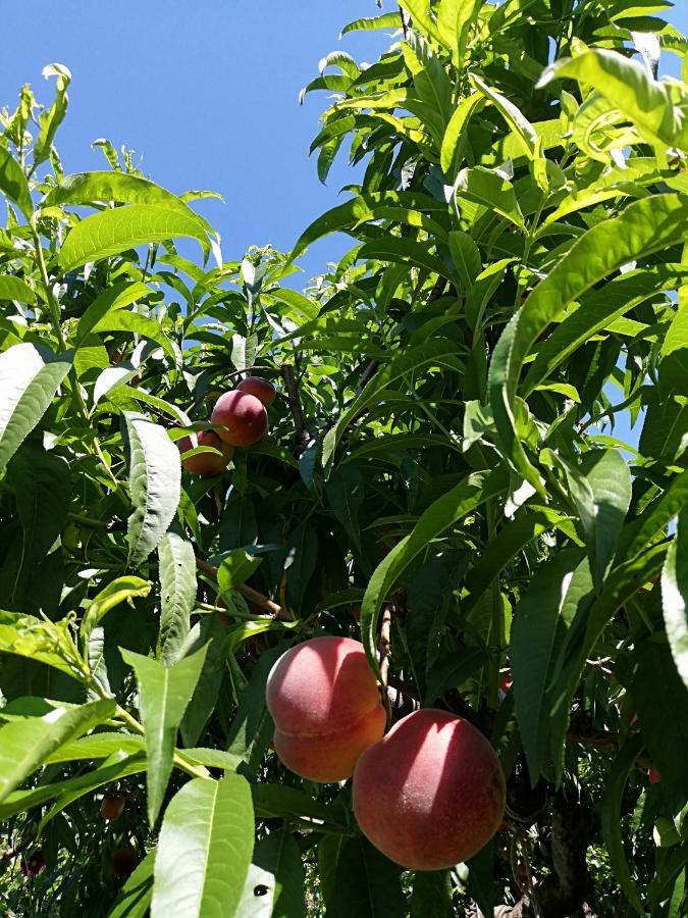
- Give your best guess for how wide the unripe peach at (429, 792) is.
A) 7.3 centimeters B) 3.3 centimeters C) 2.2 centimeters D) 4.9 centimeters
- A) 7.3 centimeters
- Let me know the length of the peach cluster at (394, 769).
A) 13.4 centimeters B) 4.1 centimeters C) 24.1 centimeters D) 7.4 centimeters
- A) 13.4 centimeters
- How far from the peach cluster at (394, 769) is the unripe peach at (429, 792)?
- 2.0 centimeters.
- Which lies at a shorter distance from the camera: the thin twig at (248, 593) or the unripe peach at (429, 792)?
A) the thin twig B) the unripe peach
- B) the unripe peach
